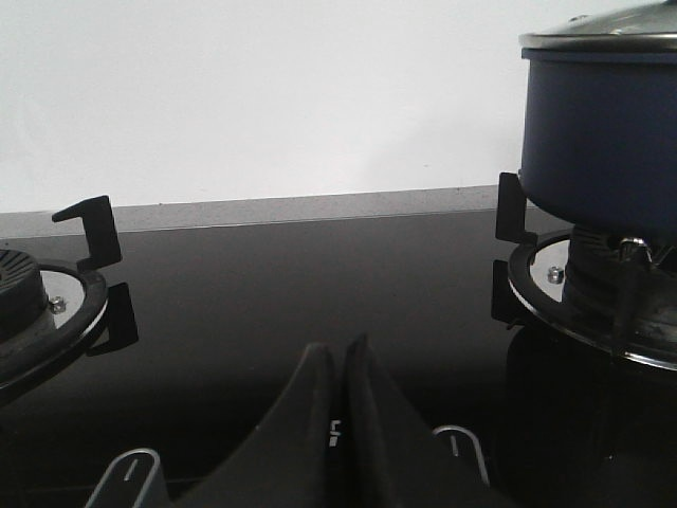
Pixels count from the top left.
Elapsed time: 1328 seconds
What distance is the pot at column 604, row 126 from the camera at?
24.2 cm
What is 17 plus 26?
17 plus 26 is 43.
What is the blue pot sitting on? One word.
Stove
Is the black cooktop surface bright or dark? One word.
Dark
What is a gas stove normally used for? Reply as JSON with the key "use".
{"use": "cooking food"}
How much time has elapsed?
The elapsed time is 1328 seconds.
